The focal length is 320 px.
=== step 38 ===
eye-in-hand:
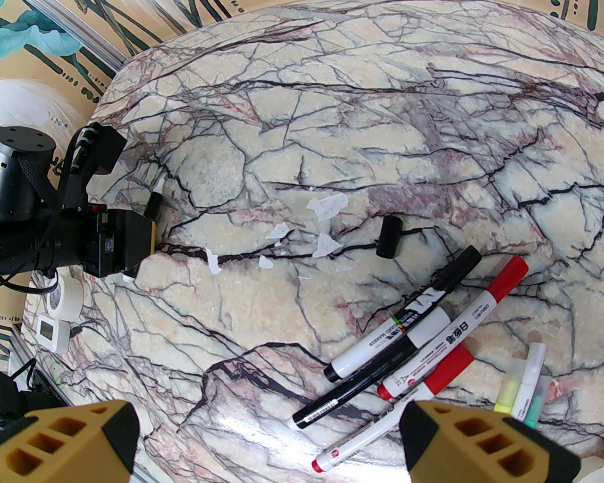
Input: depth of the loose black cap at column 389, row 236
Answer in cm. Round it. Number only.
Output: 23
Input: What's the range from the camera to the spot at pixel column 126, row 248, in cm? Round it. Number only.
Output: 29
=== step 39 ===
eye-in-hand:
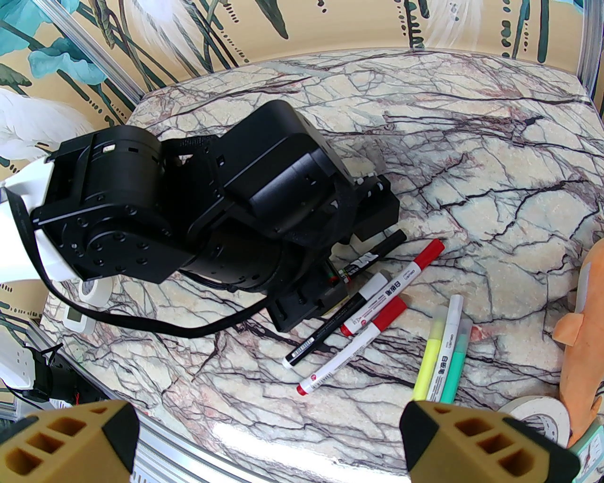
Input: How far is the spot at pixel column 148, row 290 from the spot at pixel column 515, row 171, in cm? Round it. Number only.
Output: 56
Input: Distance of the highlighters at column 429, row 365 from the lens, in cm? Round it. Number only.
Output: 27
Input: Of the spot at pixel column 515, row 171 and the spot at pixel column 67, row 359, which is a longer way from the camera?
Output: spot at pixel column 67, row 359
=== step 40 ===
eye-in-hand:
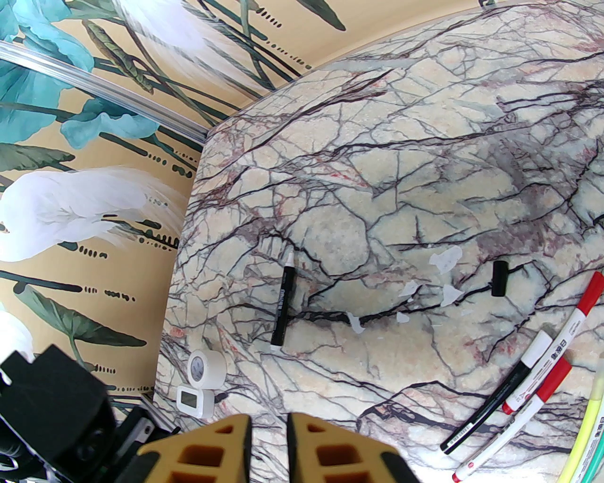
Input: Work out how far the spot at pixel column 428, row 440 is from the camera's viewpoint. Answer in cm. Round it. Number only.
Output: 23
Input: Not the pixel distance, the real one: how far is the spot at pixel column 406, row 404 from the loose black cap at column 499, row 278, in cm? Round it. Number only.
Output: 15
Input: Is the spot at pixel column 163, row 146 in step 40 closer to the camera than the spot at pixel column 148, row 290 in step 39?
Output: no
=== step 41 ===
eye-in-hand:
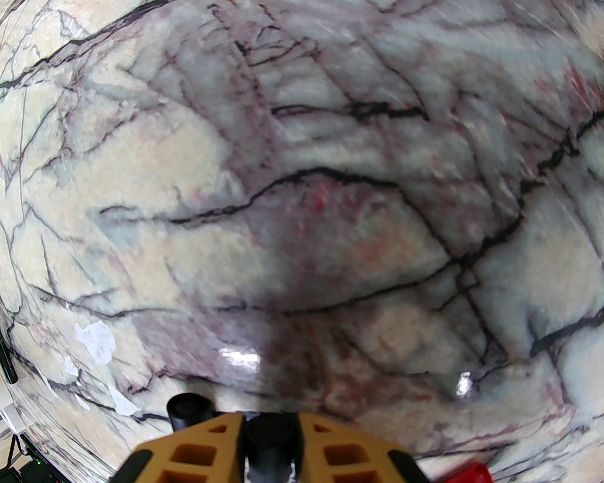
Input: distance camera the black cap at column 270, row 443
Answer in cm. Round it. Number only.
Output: 7
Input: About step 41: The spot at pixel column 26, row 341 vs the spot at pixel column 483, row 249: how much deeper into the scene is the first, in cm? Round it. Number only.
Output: 11
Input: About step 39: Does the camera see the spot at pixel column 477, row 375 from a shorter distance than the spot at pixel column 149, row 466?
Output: yes
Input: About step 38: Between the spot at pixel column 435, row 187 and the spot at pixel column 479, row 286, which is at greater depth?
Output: spot at pixel column 435, row 187
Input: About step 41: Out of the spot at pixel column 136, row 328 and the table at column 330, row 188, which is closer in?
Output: table at column 330, row 188
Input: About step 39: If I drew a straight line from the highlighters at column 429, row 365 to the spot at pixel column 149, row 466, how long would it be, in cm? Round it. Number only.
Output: 40
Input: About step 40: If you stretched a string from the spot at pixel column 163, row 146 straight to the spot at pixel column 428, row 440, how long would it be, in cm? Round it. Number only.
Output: 84
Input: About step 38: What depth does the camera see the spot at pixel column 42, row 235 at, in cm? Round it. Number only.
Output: 21
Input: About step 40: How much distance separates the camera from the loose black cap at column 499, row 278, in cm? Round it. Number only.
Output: 22
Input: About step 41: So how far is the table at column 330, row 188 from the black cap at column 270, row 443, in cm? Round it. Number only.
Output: 7
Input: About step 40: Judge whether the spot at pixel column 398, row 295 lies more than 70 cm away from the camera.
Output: no
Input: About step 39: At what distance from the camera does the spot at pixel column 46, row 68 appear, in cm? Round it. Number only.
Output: 55
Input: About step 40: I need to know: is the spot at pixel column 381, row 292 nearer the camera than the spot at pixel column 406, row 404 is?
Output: no
